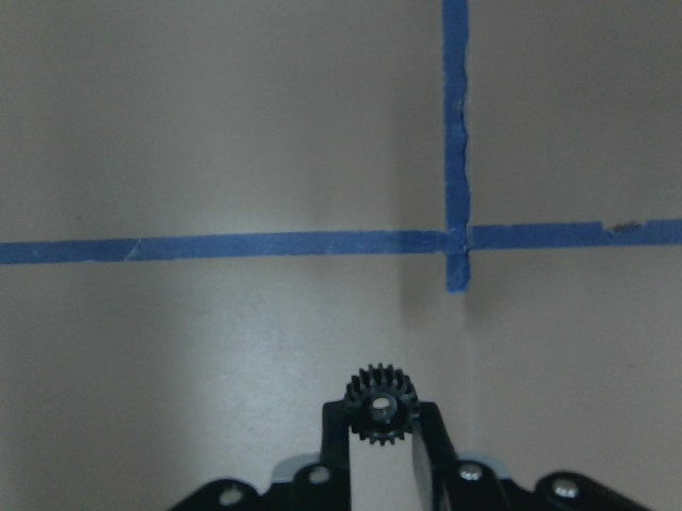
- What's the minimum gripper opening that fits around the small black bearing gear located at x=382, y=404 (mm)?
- 22 mm.
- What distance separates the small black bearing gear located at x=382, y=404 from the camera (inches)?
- 6.4 in.
